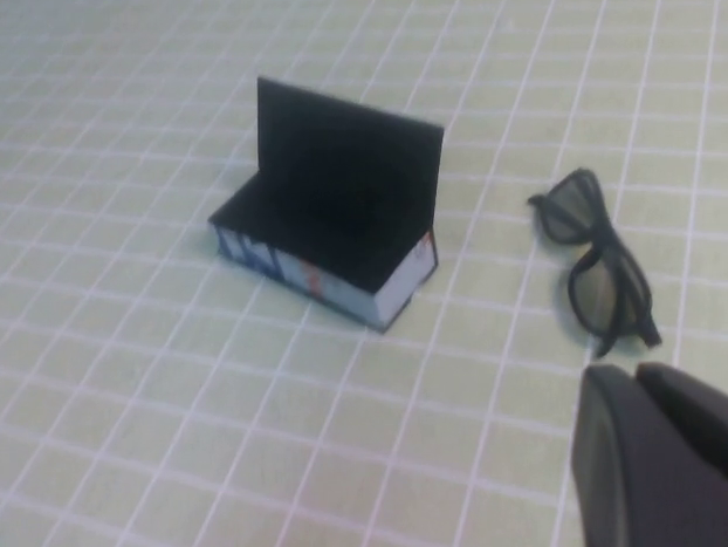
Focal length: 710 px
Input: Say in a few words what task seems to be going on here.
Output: Possibly putting glasses into a case
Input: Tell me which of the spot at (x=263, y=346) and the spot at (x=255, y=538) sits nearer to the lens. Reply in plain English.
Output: The spot at (x=255, y=538).
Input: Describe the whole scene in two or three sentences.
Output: An open box with a dark interior and a patterned side sits on a pale surface marked with a grid of light lines. To its right lies a pair of dark-framed glasses. Part of a dark gripper shows in the lower right corner.
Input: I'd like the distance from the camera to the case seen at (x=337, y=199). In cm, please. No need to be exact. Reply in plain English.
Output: 52cm from the camera.
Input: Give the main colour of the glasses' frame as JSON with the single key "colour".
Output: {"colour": "black"}
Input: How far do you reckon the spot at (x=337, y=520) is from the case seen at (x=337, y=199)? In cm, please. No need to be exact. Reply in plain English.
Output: I get 23cm.
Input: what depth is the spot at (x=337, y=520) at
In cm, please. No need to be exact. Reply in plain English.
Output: 39cm, roughly.
